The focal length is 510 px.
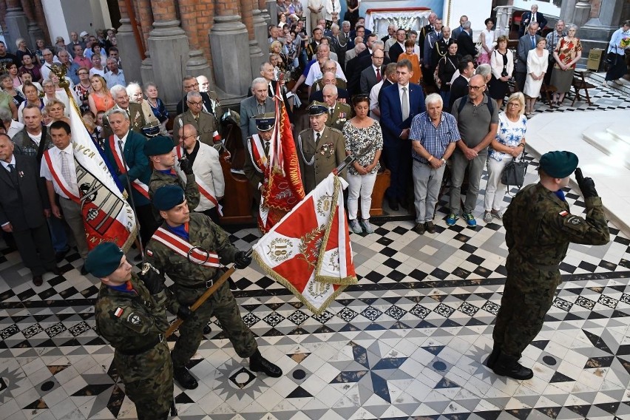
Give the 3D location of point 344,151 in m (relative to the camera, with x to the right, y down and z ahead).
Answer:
(0.34, -0.67, 5.89)

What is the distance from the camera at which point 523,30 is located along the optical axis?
15.2 meters

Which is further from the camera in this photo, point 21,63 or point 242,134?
point 21,63

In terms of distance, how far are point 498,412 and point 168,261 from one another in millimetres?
2788

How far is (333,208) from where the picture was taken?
4355 mm

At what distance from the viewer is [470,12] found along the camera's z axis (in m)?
16.6

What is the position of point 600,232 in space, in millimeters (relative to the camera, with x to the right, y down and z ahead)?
(1925, 152, 3416)

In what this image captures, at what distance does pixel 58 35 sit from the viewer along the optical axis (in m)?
15.8

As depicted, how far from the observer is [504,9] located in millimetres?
17500

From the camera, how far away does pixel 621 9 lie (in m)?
13.7

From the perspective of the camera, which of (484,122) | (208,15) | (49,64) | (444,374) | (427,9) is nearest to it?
(444,374)

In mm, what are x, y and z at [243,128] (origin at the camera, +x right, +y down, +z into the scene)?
(-938, -1074, 6668)

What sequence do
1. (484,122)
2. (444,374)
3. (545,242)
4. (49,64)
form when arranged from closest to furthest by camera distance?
(545,242) → (444,374) → (484,122) → (49,64)

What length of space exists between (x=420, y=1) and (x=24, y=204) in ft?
49.4

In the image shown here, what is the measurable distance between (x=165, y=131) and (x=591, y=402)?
569 cm

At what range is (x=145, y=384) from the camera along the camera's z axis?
343 cm

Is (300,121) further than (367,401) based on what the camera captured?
Yes

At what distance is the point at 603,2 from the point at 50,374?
15.7 meters

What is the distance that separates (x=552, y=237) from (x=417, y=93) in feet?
11.1

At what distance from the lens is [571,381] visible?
4.23 metres

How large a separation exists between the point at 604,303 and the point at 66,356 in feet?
17.4

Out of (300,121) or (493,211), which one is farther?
(300,121)

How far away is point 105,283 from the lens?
315 cm
